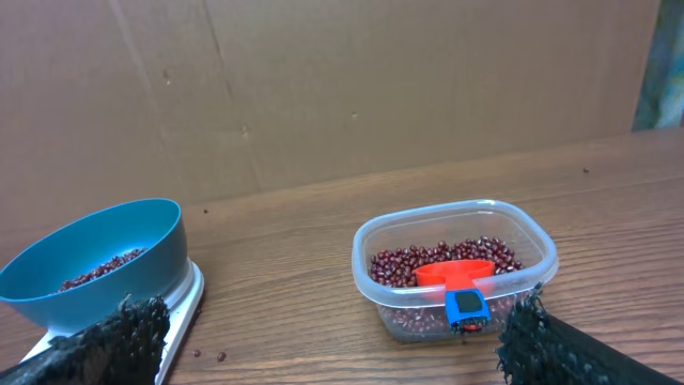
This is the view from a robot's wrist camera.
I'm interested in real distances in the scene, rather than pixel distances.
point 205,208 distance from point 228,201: 4.2 centimetres
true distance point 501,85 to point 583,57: 12.5 centimetres
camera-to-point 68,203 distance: 67.3 centimetres
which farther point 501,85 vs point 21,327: point 501,85
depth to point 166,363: 30.8 centimetres
